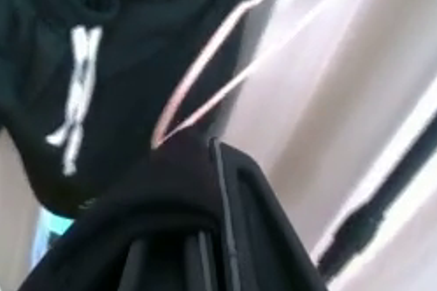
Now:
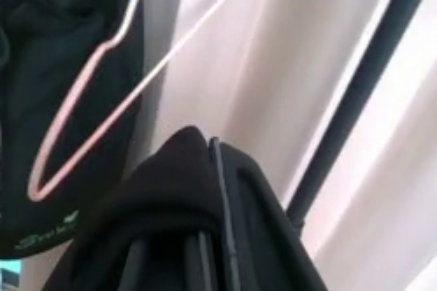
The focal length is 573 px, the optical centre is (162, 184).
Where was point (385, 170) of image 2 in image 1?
out of view
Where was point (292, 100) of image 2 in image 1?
[377, 97]
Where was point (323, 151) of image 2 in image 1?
[417, 146]
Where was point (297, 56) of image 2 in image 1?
[391, 53]
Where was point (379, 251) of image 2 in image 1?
out of view
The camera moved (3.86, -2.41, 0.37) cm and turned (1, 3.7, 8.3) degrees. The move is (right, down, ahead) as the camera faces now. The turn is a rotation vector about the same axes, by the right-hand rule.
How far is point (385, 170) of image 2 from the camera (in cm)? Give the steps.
Same point in image 1: out of view, so can't triangulate
Depth ≈ 80.1 cm
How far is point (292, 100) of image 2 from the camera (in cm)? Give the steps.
Same point in image 1: (377, 97)
Lens distortion: small
Without the rotation = (377, 97) rotated by (-1, -3.7, -8.3) degrees = (322, 82)
Shift in x = 322 - 292 = 30 px
Pixels from centre = 322 - 162 = 160 px
Depth = (focal length · move right - pixels from centre · move ahead) / shift = (573 · 3.86 - 160 · 0.37) / 30 = (2211.78 - 59.2) / 30 = 2152.58 / 30 = 71.8 cm
